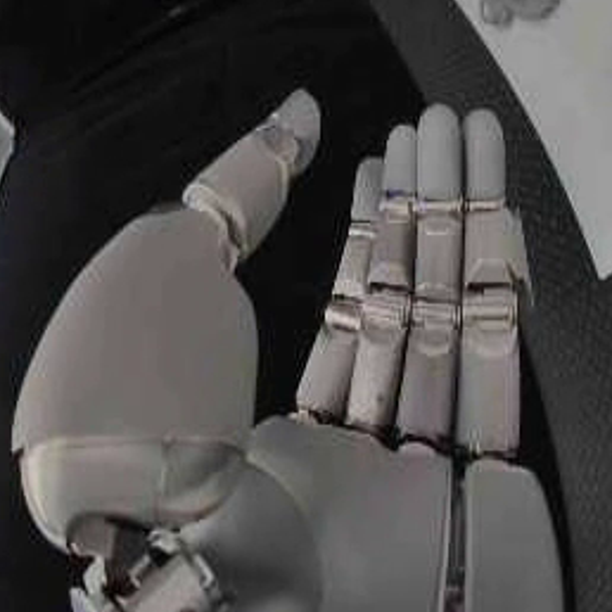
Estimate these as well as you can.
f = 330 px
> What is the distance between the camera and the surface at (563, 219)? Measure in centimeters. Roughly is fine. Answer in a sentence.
The z-distance from the camera to the surface at (563, 219) is 18 cm.
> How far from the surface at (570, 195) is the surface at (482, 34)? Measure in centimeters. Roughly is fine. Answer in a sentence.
The surface at (482, 34) and the surface at (570, 195) are 12 cm apart.
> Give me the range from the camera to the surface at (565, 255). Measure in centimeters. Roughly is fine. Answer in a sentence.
Along the camera's viewing axis, the surface at (565, 255) is 19 cm out.
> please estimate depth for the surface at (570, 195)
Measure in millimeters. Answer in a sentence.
Relative to the camera, the surface at (570, 195) sits at a depth of 168 mm.
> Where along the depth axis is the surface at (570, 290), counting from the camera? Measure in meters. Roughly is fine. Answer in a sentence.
Relative to the camera, the surface at (570, 290) sits at a depth of 0.20 m.
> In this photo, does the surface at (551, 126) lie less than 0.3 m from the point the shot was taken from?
yes
